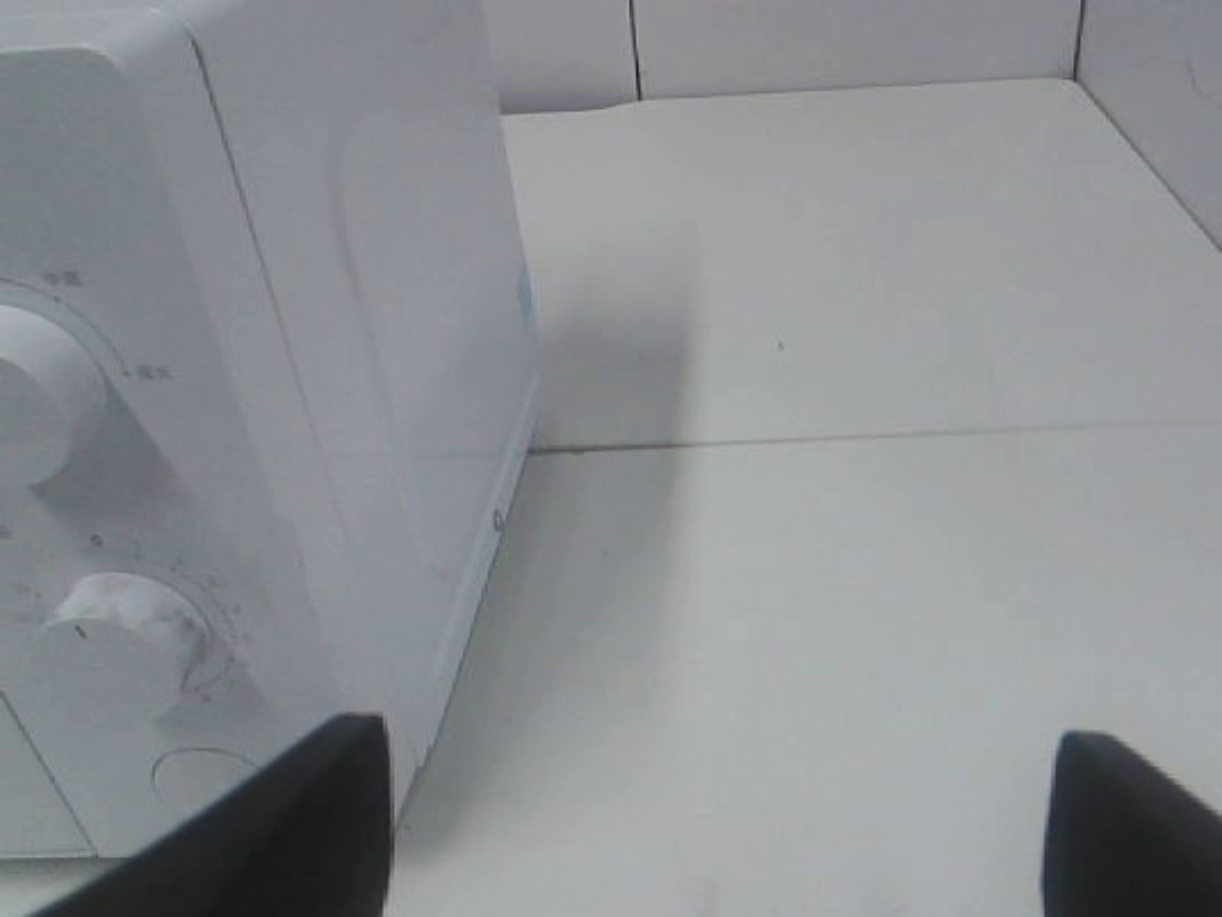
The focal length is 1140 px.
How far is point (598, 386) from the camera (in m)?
0.606
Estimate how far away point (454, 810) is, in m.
0.379
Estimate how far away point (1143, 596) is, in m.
0.450
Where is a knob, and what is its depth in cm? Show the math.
Position in the image: (53, 388)
Edge pixels: (52, 325), (52, 475)
Size in the image = 475 - 325 = 150 px
Physical size ≈ 3.3 cm
Distance from the camera = focal length · physical size / size in the image = 1140 · 3.3 / 150 = 25.1 cm
